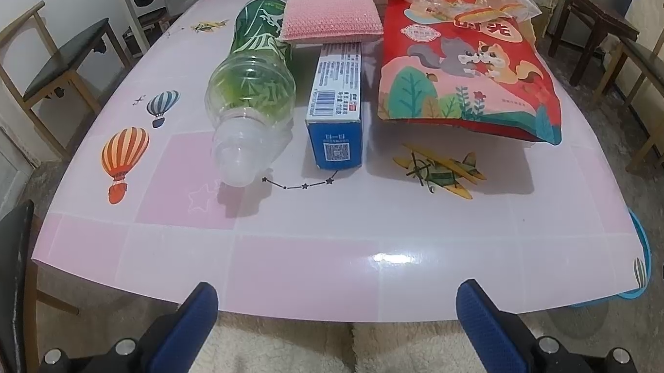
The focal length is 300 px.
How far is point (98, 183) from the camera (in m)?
0.222
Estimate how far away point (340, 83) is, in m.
0.199
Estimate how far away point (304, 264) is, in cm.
18.1
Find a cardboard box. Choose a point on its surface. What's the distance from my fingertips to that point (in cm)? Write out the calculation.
Where the fingertips would meet: pixel (337, 281), depth ≈ 13.1 cm
Cardboard box: pixel (335, 98), depth ≈ 19.1 cm
Forward = object depth − fingertip depth = 19.1 − 13.1 = 6.0 cm
Right of the fingertips ≈ -0.2 cm
Down from the fingertips ≈ -10.4 cm
Straight-line distance = √(forward² + right² + down²) = √(6.0² + (-0.2)² + (-10.4)²) = 12.0 cm
